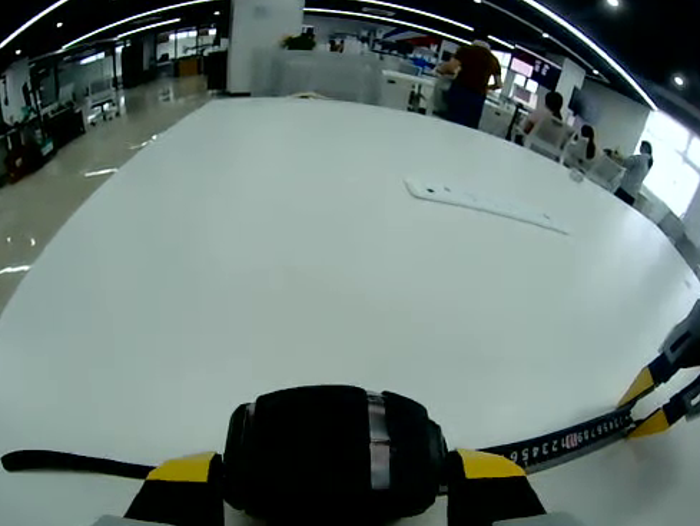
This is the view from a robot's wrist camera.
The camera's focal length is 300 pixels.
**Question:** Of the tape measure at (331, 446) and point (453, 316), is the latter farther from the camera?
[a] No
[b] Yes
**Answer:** b

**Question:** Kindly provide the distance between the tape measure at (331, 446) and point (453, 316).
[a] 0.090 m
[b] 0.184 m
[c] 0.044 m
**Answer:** b

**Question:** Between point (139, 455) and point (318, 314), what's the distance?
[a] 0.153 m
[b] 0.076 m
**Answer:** a

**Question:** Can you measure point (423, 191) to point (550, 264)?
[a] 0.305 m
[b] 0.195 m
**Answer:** b

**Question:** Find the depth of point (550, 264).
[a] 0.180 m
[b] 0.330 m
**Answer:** b

